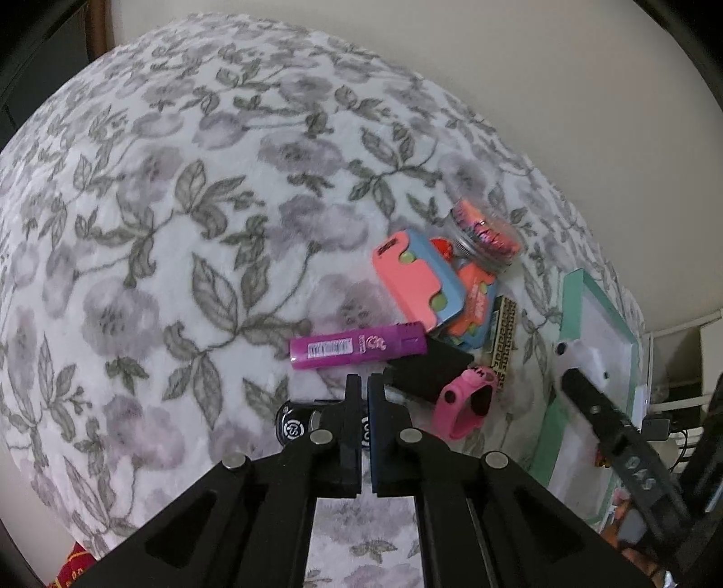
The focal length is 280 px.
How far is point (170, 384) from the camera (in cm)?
13.7
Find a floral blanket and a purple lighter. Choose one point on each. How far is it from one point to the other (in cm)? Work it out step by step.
Floral blanket: pixel (199, 201), depth ≈ 16.8 cm
Purple lighter: pixel (375, 343), depth ≈ 15.5 cm
Difference across the image ≈ 16.1 cm
Depth difference = 16.8 - 15.5 = 1.3 cm
Straight-line distance = √(difference across the image² + depth difference²) = √(16.1² + 1.3²) = 16.2 cm
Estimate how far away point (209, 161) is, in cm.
17.7
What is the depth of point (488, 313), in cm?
19.8
